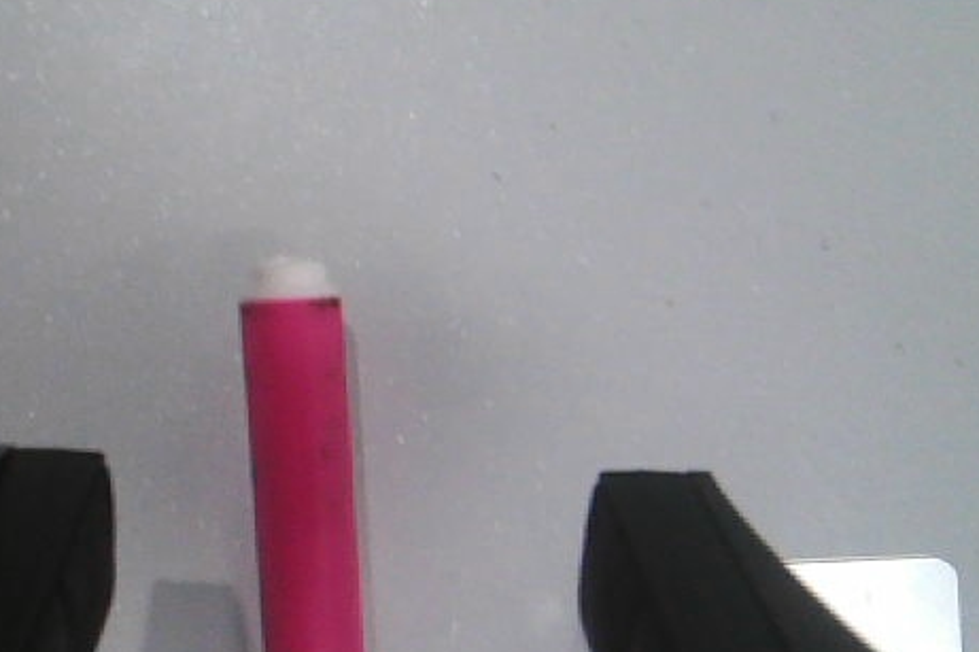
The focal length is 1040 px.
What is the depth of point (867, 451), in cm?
16.7
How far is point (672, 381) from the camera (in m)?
0.168
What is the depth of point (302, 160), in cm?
17.0
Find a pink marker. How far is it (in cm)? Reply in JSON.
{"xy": [289, 319], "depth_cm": 15.3}
